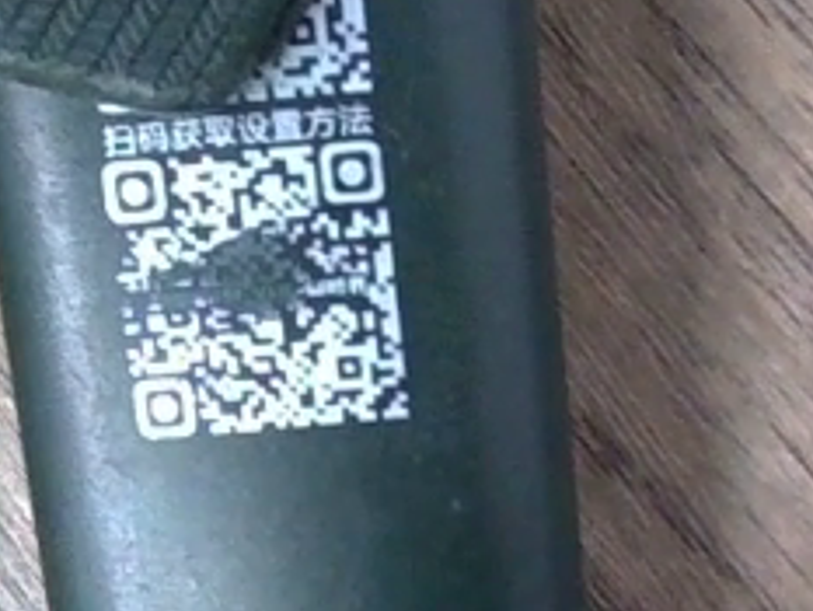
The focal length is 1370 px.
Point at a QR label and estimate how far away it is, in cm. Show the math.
Location: (249, 218)
Opposite edges: (102, 136), (373, 107)
Size in the image = √((373 − 102)² + (136 − 107)²) = 273 px
Actual size ≈ 1.8 cm
Distance = focal length × actual size / size in the image = 1370 × 1.8 / 273 = 9.0 cm
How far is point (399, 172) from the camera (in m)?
0.090
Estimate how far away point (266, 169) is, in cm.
8.9
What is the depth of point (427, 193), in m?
0.090
